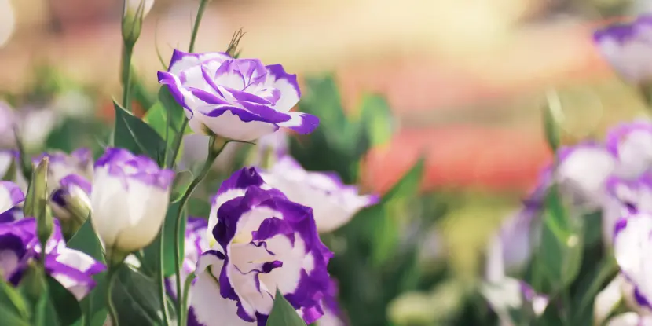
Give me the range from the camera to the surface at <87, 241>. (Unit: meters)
Approximately 0.452m
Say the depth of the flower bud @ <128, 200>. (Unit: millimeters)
Approximately 402mm
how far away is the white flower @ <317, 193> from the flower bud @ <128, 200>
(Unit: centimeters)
Approximately 13.8cm
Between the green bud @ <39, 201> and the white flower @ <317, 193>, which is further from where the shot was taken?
The white flower
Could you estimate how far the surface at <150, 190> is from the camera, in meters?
Approximately 0.400m
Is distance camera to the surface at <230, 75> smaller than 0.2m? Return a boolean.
False
